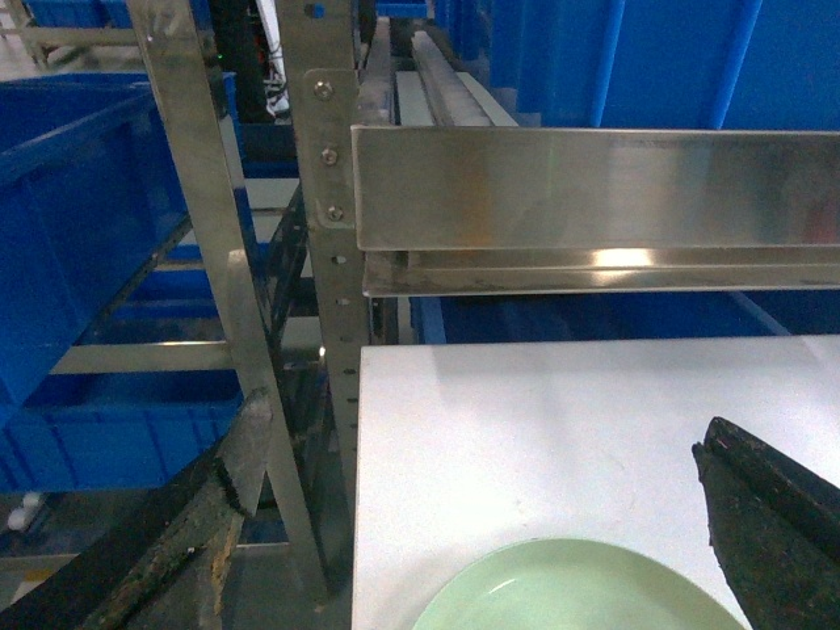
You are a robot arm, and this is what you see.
Operator: How much approach distance remains between the fingertips and the pale green plate at (x=561, y=584)? In millimeters, please. Leave out the unit.
Robot: 89
Operator: To aim at the pale green plate at (x=561, y=584), where should the TCP go, across and up or down? In millimeters, please. Leave out the unit. Positive means right and up.
Robot: (57, -183)
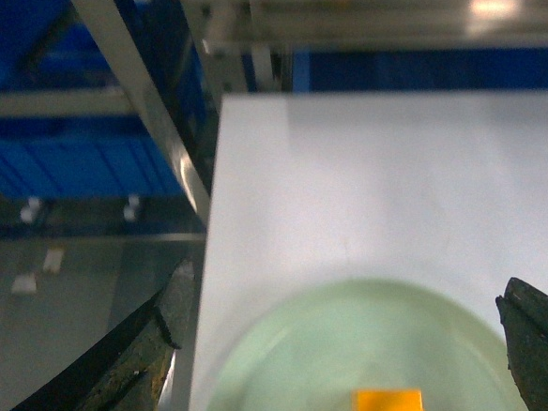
Operator: How much approach distance remains between the fingertips and the pale green plate at (x=347, y=336)? In millimeters, please. Leave out the unit.
Robot: 79
Operator: To aim at the pale green plate at (x=347, y=336), where should the TCP go, across and up or down? In millimeters, please. Leave out the unit. Use signs: + is right and up.
Robot: (14, -106)
